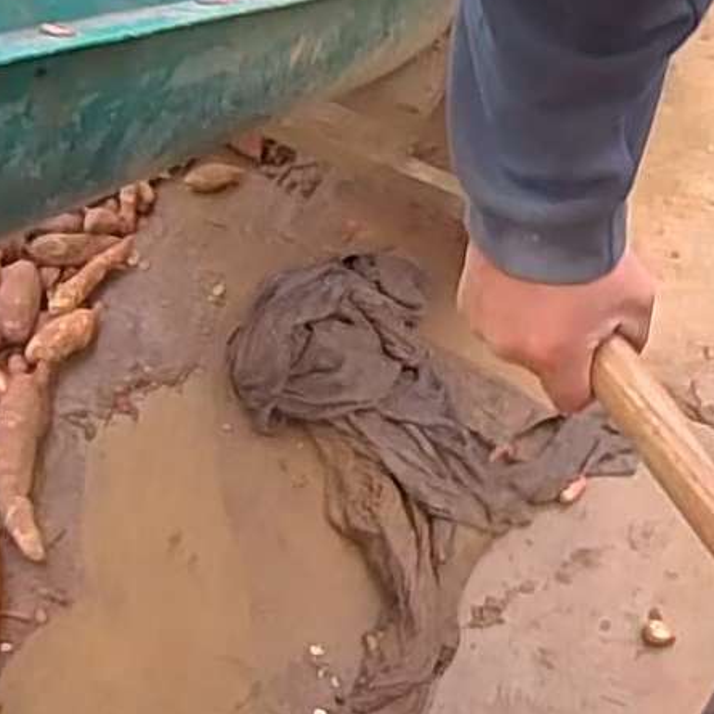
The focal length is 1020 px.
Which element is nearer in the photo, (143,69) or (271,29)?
(143,69)

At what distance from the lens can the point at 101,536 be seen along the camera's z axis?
141.0cm

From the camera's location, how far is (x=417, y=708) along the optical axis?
4.003ft

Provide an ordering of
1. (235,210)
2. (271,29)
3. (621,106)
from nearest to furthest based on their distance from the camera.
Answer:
(621,106) < (271,29) < (235,210)

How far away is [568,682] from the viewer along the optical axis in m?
1.28

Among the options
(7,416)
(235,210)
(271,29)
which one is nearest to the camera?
(271,29)

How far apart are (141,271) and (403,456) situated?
60.1 centimetres

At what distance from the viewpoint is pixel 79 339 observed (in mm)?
1618

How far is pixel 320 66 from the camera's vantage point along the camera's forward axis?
1075 mm

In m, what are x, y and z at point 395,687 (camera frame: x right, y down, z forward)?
(0.045, 0.395, 1.188)

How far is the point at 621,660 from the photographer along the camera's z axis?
1.30m

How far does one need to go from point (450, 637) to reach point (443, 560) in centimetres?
11.1

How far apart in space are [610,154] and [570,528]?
1.00 m

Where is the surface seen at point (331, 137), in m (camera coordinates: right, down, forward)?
(-0.046, -0.371, 1.764)

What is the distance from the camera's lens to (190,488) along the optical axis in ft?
4.80

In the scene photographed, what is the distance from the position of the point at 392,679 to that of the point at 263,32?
0.74m

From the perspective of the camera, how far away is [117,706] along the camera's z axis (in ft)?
4.14

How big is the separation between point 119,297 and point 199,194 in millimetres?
281

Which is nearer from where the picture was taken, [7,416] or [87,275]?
[7,416]

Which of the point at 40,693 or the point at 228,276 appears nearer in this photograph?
the point at 40,693

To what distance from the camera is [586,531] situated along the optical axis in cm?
141.8

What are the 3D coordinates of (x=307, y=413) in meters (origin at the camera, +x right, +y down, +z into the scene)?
(-0.074, 0.085, 1.494)

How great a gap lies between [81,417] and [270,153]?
67.0 centimetres
